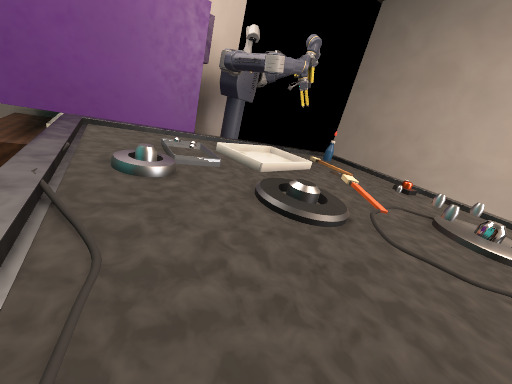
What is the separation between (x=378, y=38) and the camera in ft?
9.968

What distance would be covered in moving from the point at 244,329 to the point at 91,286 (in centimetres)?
19.0

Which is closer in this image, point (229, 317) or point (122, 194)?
point (229, 317)

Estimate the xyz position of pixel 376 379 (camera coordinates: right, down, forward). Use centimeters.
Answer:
(13.3, 20.7, 24.4)

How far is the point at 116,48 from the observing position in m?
1.131

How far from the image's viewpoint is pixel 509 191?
79.93 inches

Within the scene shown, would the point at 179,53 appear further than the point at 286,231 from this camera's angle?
Yes

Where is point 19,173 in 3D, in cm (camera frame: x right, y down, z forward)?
(-45.5, -3.6, 42.6)

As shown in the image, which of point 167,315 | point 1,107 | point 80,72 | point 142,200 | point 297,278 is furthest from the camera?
point 1,107

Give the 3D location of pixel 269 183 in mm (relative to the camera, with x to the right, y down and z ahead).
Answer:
(44, -27, 715)

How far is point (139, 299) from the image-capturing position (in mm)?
266

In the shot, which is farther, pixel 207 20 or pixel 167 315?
pixel 207 20

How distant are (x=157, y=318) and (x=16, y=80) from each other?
55.08 inches

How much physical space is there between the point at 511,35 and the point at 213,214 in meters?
3.234

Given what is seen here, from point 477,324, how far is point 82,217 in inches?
27.18

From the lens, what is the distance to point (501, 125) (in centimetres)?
207.4

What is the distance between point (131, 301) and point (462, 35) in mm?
3550

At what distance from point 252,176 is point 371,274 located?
0.532m

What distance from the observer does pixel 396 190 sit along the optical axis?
1.227 m

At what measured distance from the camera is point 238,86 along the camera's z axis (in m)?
1.611

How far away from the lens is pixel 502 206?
6.778 ft

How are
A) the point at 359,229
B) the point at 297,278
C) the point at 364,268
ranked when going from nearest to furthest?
the point at 297,278
the point at 364,268
the point at 359,229

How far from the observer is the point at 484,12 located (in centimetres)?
217.4
